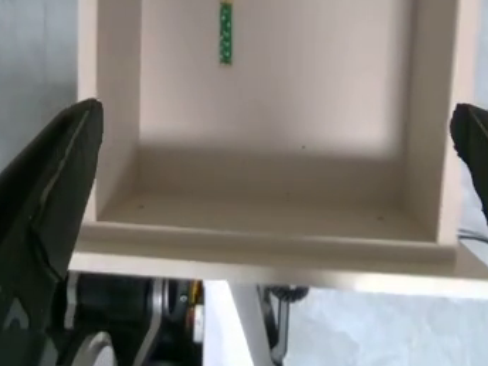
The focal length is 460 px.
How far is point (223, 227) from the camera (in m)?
0.434
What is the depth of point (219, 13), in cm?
54.7
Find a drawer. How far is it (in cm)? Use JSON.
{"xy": [281, 179], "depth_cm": 55.6}
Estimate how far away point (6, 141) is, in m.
0.981
